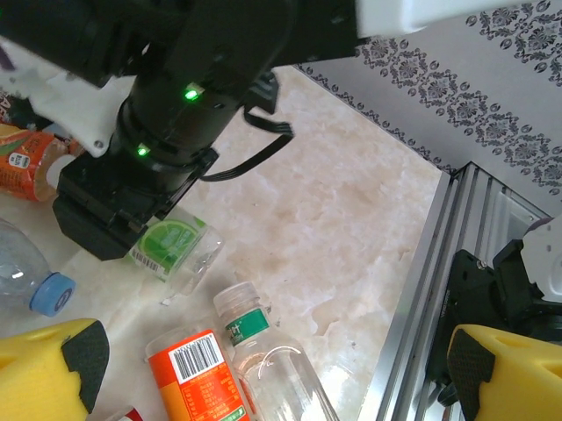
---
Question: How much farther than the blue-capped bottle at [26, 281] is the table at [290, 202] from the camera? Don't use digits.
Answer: seventeen centimetres

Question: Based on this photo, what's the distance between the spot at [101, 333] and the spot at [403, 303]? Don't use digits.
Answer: thirty-nine centimetres

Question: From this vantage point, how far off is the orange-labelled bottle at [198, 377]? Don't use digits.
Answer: twenty-five centimetres

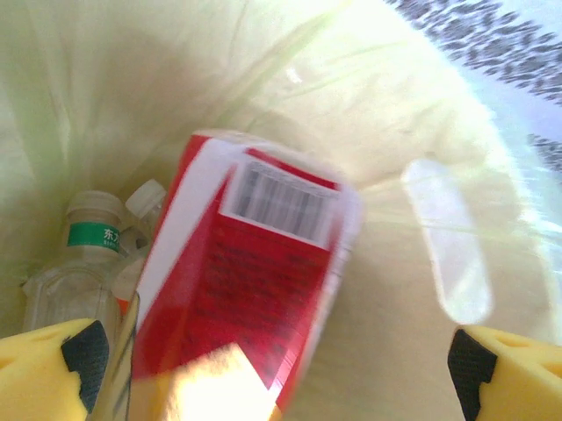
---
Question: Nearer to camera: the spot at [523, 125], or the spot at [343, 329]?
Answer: the spot at [343, 329]

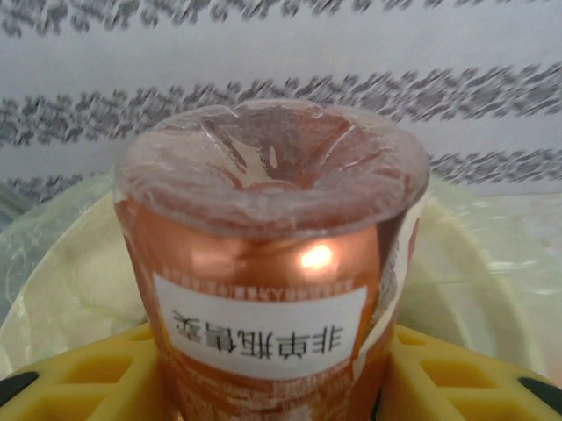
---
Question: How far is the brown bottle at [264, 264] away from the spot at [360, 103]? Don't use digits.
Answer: thirty-six centimetres

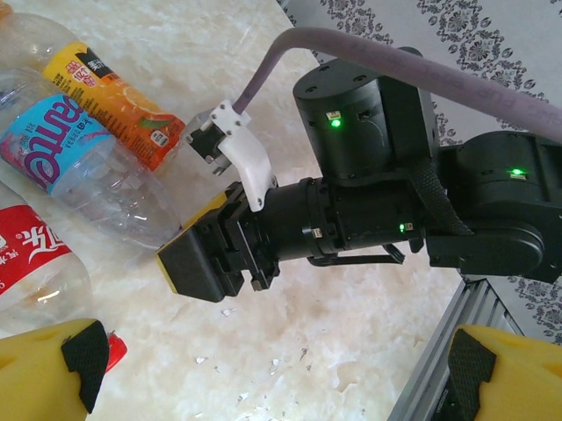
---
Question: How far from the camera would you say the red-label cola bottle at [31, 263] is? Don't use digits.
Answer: twenty-two centimetres

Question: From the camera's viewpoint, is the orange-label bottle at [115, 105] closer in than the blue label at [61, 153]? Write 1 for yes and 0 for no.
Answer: 0

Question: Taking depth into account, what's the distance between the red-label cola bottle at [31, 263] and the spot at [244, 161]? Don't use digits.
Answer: fifteen centimetres

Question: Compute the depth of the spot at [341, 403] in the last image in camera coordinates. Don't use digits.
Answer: thirty-eight centimetres

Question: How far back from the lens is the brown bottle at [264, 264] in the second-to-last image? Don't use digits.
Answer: five centimetres

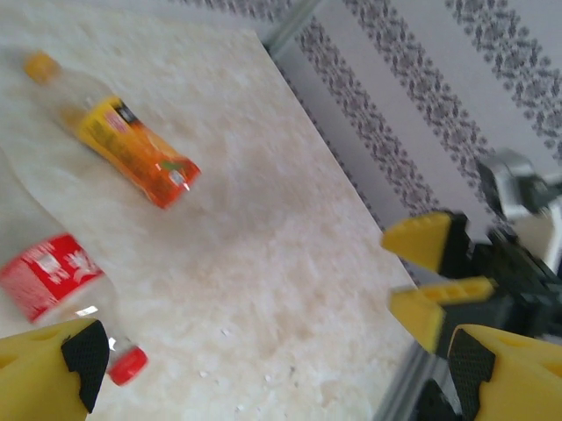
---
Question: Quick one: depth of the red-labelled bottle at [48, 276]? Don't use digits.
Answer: twenty-five centimetres

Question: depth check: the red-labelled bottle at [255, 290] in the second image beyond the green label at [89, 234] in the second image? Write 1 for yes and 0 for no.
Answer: 0

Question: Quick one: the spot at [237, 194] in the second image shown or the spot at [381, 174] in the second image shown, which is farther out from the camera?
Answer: the spot at [381, 174] in the second image shown

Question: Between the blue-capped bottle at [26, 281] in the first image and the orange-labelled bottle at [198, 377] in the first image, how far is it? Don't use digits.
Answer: fifteen centimetres

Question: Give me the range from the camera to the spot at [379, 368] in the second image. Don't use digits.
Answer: twenty-one centimetres

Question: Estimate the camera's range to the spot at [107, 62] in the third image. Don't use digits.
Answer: thirty-two centimetres

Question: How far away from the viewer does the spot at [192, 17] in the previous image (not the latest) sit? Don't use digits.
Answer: fifty centimetres

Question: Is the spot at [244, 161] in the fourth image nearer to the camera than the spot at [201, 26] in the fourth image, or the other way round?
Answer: the spot at [244, 161] in the fourth image

